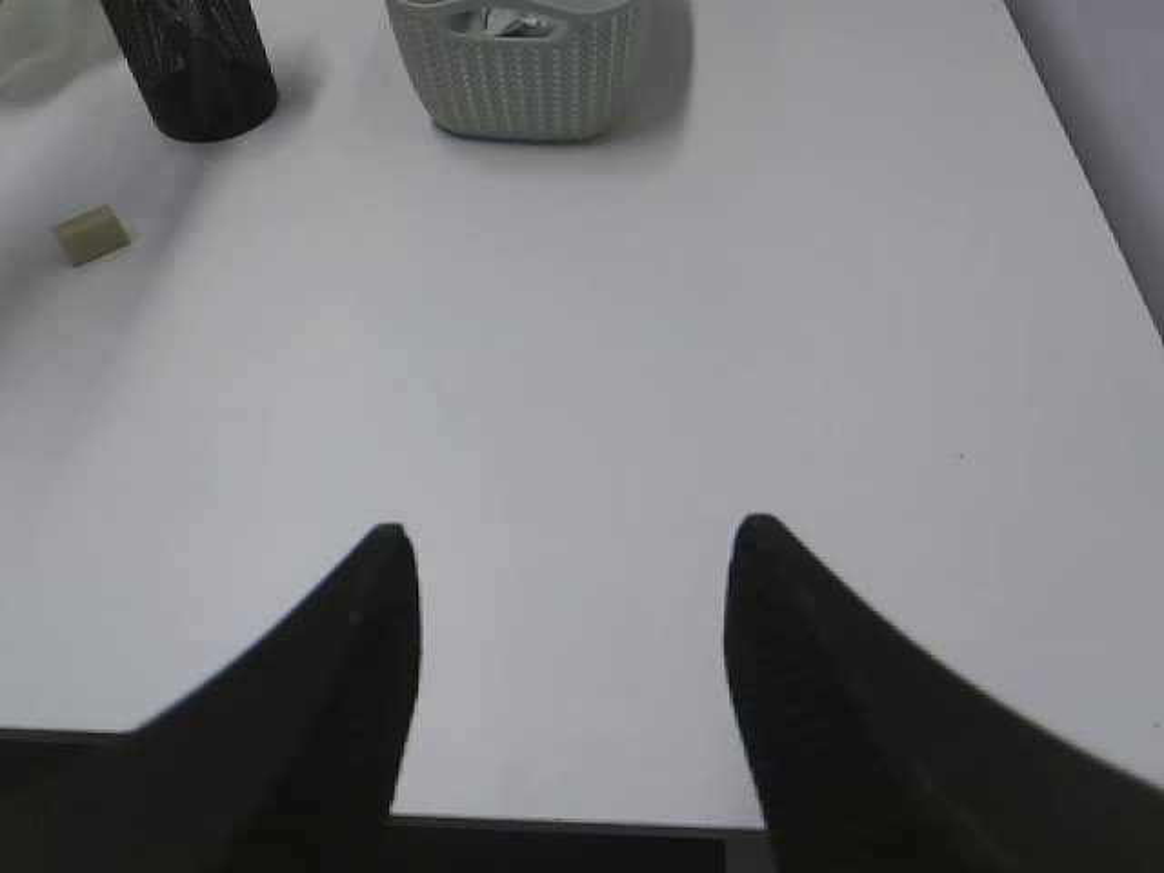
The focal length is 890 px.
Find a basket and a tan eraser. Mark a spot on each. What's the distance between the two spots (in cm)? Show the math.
Basket: at (555, 86), depth ≈ 49.2 cm
Tan eraser: at (95, 235), depth ≈ 47.1 cm
Offset in the image plane ≈ 25.5 cm
Depth offset = 49.2 - 47.1 = 2.1 cm
Total distance = √(offset in the image plane² + depth offset²) = √(25.5² + 2.1²) = 25.6 cm
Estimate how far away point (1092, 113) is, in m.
0.529
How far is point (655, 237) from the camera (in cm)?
47.8
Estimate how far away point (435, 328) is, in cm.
44.0
